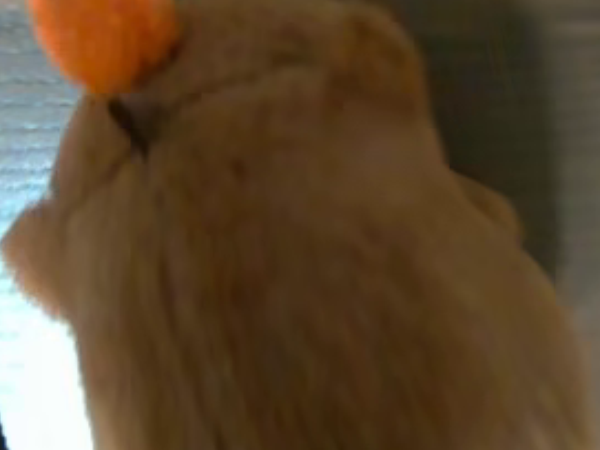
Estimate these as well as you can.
> What's the z-distance of pixel [366, 251] from the camera?
(a) 95 mm (b) 44 mm (c) 21 mm
a
> the depth at pixel [561, 140]?
(a) 153 mm (b) 79 mm (c) 21 mm (d) 41 mm
a
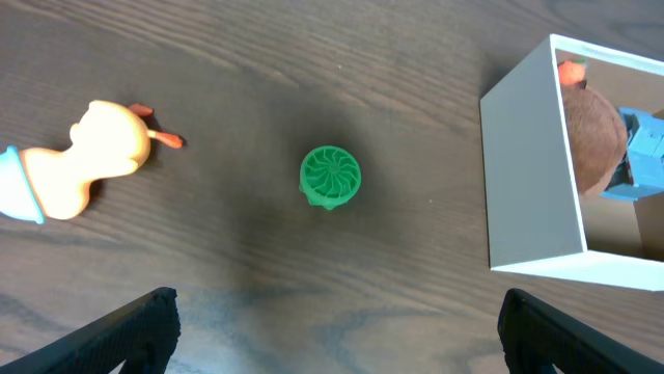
> What's the z-distance of pixel [405, 167] from the camera?
(a) 795 mm (b) 327 mm (c) 510 mm
b
> the depth at pixel [561, 136]?
(a) 248 mm (b) 122 mm (c) 505 mm
a
